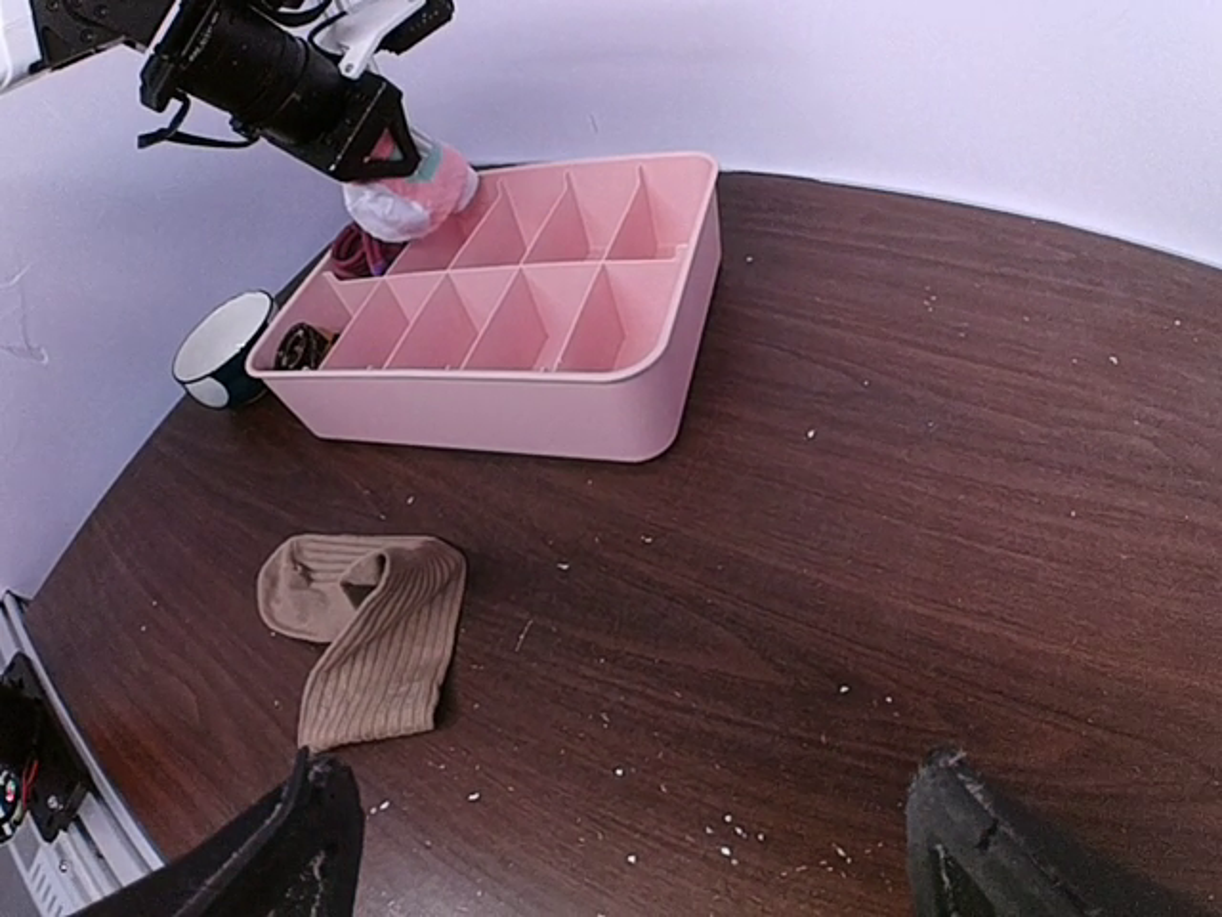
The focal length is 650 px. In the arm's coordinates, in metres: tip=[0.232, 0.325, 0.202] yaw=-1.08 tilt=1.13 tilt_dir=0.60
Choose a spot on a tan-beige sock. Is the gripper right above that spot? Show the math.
Tan-beige sock: at (379, 600)
Spot straight below the gripper: (734, 867)
Offset right in the image ≈ -0.156 m
Offset up in the image ≈ 0.121 m
Image right, in the arm's axes = (cos(yaw), sin(yaw)) = (cos(-1.08), sin(-1.08)) = (0.471, -0.882)
Image up, in the arm's axes = (-sin(yaw), cos(yaw)) = (0.882, 0.471)
Move = offset right * image right + offset up * image up = -0.156 * (0.471, -0.882) + 0.121 * (0.882, 0.471) = (0.033, 0.195) m
Target = tip + move = (0.232, 0.325) + (0.033, 0.195) = (0.265, 0.520) m
Distance to move = sqrt(0.033^2 + 0.195^2) = 0.198 m
Lined up (within 0.02 m)? 0.198 >= 0.02, so no
